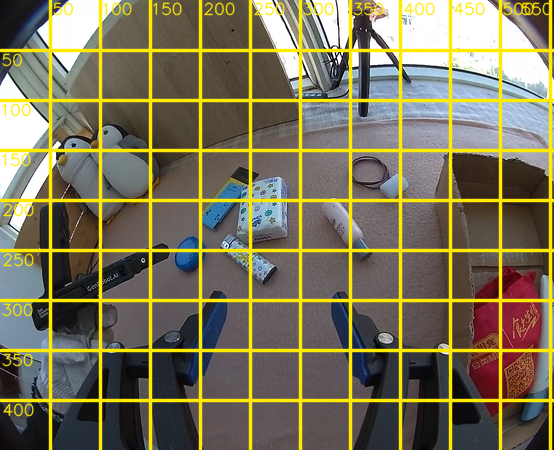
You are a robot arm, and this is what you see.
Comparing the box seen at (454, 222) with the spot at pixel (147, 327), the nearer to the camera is the box seen at (454, 222).
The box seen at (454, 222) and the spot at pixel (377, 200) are 97 millimetres apart.
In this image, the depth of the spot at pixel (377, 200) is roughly 217 millimetres.
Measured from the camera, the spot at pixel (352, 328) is 82 millimetres away.
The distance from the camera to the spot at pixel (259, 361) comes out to 187 millimetres.
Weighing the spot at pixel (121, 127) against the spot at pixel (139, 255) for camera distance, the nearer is the spot at pixel (139, 255).
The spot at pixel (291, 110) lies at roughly 333 millimetres from the camera.
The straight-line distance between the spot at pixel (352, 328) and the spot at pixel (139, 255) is 203 millimetres.
